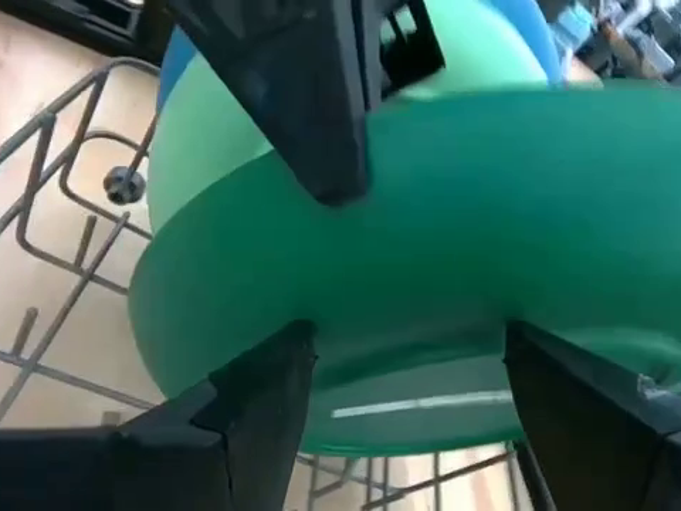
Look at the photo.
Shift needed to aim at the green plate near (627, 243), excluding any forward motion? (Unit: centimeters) 4.9 centimeters to the right; 2.2 centimeters up
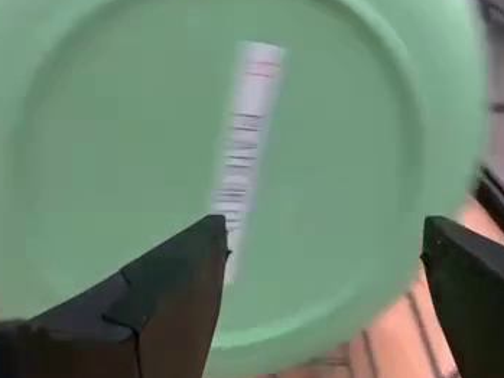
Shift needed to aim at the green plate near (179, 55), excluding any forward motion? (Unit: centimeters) 4.5 centimeters to the left; 3.1 centimeters up
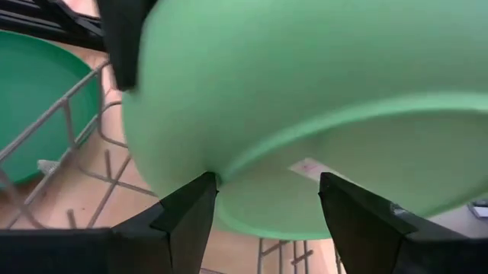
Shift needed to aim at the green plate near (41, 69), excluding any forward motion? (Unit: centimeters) 29.1 centimeters to the left; 2.6 centimeters up
